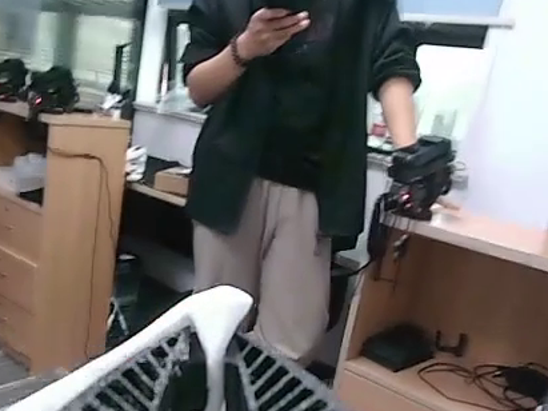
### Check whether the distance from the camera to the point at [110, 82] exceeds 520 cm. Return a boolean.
False

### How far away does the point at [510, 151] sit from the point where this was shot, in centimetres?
About 172.5 cm

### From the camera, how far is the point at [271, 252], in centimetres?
About 130.3 cm

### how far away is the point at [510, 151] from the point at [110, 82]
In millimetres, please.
About 1765 mm

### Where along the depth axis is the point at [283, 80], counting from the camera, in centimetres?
About 125.7 cm

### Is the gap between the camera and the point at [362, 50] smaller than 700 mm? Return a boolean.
False

